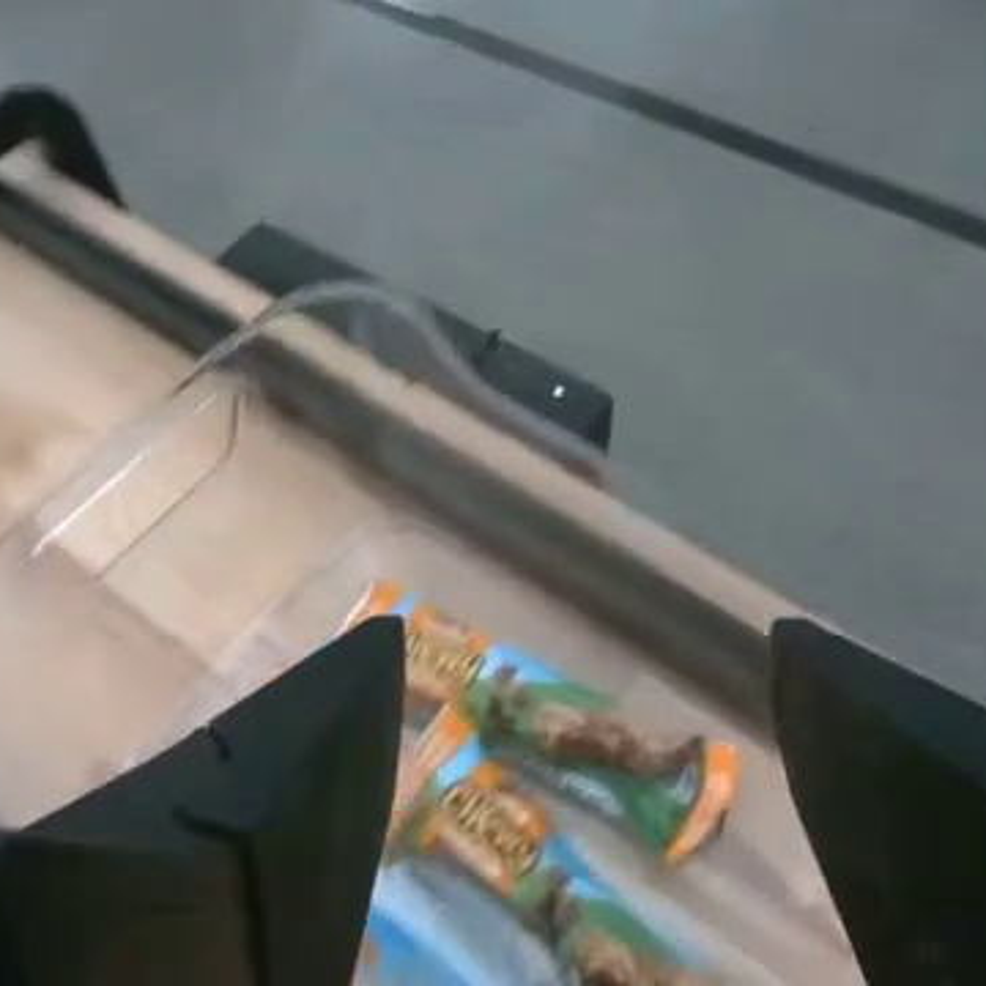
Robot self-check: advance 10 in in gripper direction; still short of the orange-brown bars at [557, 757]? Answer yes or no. no
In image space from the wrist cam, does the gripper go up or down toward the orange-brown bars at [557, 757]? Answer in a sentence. Head down to aim at the orange-brown bars at [557, 757].
